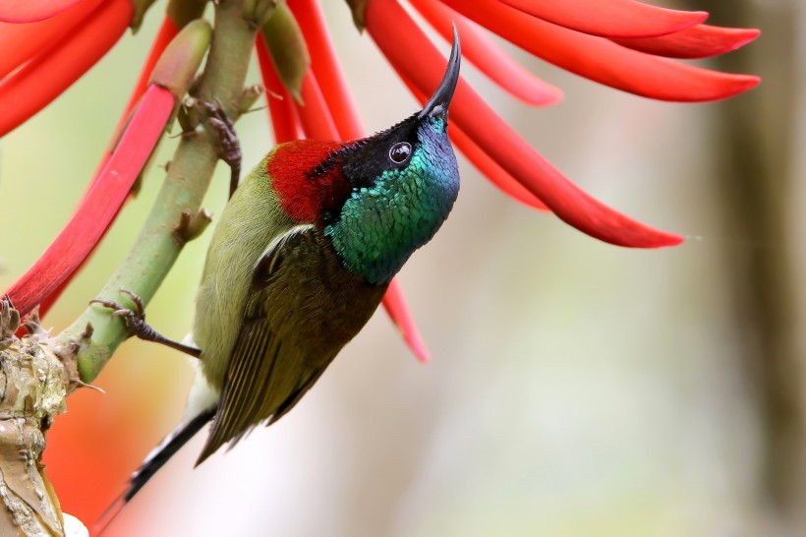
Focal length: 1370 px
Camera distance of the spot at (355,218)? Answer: 233 mm or so.
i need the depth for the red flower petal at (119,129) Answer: 194 mm from the camera.
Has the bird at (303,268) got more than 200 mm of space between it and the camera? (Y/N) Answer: Y
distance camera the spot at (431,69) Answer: It's roughly 193 mm from the lens.
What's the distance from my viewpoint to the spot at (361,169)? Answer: That's 228 mm.
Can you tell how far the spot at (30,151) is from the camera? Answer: The spot at (30,151) sits about 319 mm away.
